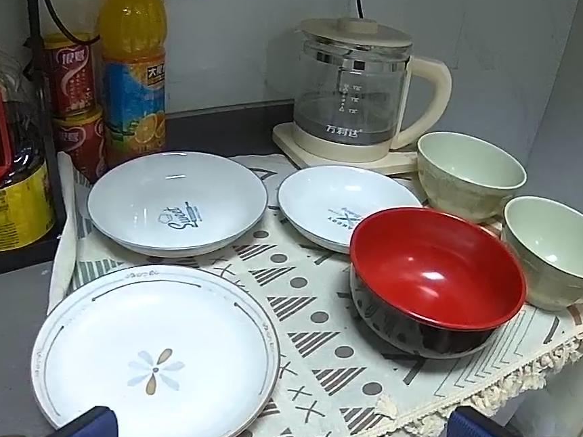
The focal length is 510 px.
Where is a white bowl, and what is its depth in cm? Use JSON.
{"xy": [182, 203], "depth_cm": 59.2}
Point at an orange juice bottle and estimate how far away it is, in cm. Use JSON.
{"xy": [133, 11], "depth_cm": 49.3}
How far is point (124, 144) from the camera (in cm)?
59.5
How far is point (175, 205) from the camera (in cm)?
58.8
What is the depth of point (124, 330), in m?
0.43
